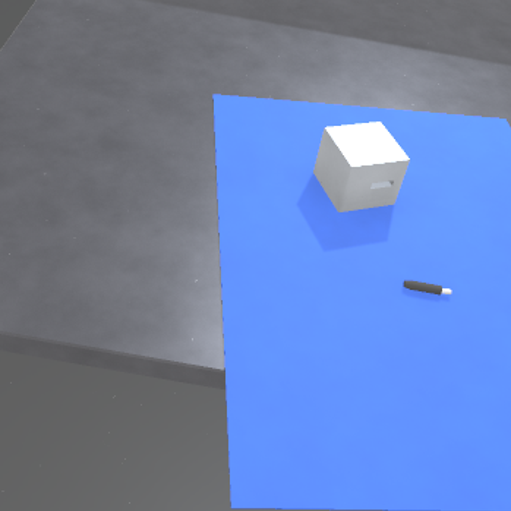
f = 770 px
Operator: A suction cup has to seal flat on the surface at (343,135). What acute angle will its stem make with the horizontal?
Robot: about 90 degrees
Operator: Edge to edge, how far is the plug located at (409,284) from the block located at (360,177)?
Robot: about 118 millimetres
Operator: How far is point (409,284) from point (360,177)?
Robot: about 133 millimetres
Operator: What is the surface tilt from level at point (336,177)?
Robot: about 90 degrees
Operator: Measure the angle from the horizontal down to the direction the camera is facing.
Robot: about 45 degrees
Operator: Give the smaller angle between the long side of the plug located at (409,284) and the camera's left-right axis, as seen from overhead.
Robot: about 6 degrees
